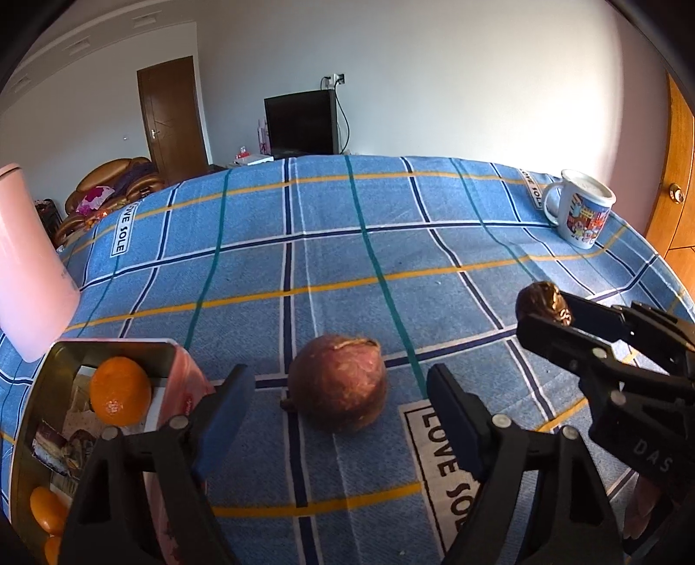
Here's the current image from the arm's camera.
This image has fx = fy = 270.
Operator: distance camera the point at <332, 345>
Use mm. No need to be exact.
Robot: 115 mm
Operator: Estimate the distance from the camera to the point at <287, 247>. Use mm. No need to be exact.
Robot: 258 mm
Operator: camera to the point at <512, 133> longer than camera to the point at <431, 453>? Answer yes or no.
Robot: yes
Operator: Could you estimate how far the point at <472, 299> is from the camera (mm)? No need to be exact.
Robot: 199 mm
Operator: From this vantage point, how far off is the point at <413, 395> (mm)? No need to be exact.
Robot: 143 mm
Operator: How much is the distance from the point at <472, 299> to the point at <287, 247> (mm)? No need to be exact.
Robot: 179 mm
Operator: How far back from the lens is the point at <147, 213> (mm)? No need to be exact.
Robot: 269 mm
